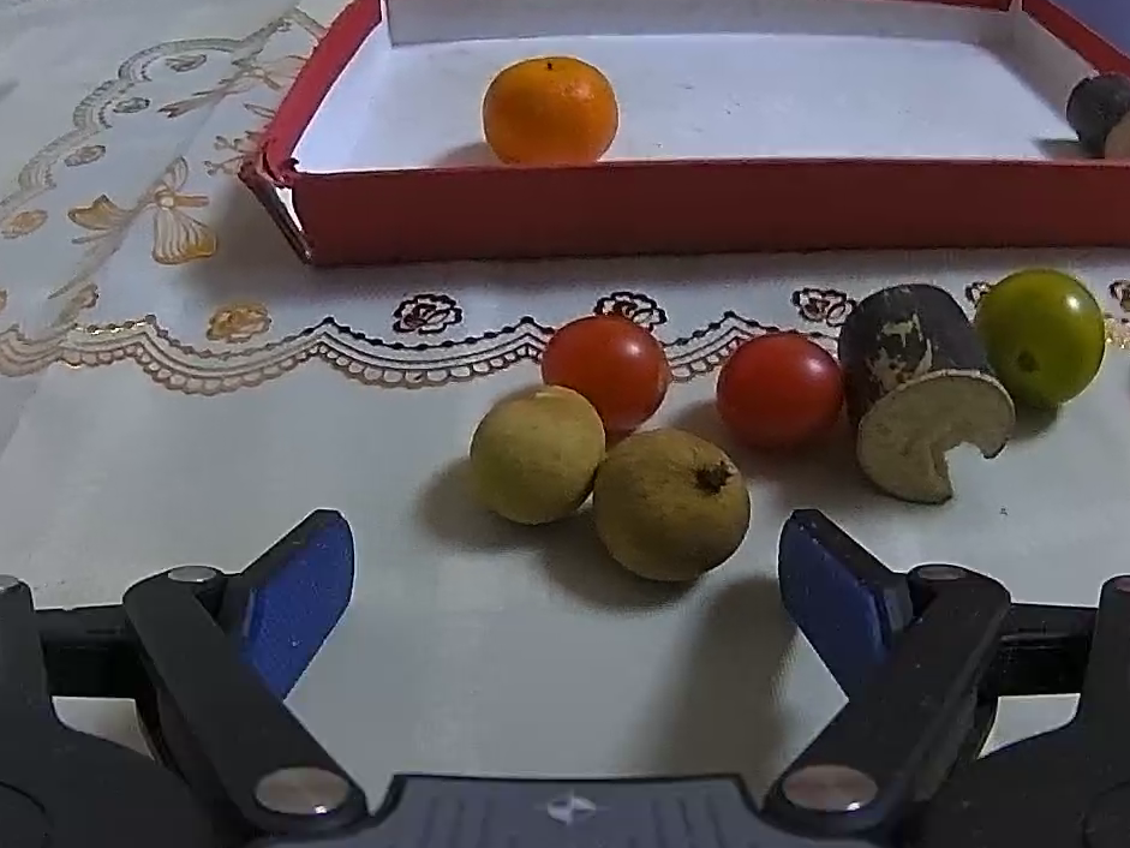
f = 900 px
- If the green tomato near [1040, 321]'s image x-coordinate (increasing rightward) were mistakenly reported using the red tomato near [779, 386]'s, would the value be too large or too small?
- Too small.
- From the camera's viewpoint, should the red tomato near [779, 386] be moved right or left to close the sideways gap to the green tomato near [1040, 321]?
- Right.
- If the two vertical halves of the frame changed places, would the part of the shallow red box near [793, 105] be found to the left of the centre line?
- Yes.
